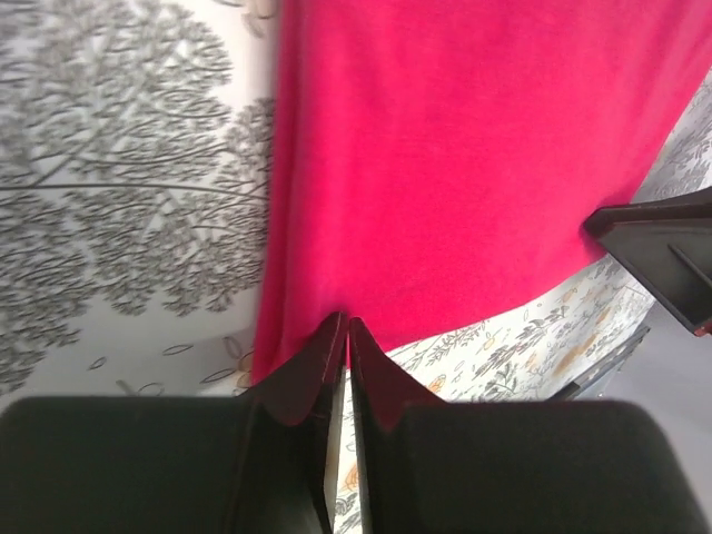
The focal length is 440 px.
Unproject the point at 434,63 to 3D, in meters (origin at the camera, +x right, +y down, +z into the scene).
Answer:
(0.023, -0.055, 0.115)

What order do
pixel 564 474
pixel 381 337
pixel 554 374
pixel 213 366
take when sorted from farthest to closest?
1. pixel 554 374
2. pixel 381 337
3. pixel 213 366
4. pixel 564 474

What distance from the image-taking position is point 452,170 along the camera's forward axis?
14.5cm

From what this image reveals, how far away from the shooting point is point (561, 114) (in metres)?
0.167

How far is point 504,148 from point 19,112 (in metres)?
0.141

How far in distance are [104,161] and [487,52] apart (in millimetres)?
106

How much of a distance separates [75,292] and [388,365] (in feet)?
0.227

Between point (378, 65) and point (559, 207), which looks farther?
point (559, 207)

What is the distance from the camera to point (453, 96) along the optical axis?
126 mm

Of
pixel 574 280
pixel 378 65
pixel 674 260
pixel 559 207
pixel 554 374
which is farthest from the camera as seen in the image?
pixel 554 374

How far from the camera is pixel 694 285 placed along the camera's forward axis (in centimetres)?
23.8

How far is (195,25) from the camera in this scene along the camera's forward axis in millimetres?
79

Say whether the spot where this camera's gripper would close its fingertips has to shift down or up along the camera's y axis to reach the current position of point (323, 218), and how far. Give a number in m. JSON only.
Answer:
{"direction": "up", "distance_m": 0.032}

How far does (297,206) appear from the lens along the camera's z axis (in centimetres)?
11.3

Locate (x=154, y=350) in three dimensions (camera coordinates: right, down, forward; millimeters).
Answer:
(-50, 21, 113)

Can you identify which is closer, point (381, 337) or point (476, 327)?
point (381, 337)

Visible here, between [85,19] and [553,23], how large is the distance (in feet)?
0.434

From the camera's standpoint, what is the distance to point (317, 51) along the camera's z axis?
9.2cm

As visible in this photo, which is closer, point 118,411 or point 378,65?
point 118,411

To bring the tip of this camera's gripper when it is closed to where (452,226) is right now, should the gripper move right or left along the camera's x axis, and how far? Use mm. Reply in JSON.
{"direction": "right", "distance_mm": 41}

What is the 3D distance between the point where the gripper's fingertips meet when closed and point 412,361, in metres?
0.073

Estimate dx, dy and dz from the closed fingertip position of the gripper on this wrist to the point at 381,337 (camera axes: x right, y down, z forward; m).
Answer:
(0.015, 0.009, 0.026)

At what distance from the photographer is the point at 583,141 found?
19.0 cm

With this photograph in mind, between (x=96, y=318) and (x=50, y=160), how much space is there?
0.037 m

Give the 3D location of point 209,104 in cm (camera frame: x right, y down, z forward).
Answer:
(-2.8, -3.4, 8.8)

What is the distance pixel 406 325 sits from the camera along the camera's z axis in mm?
183

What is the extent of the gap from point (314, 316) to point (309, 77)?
2.74 inches
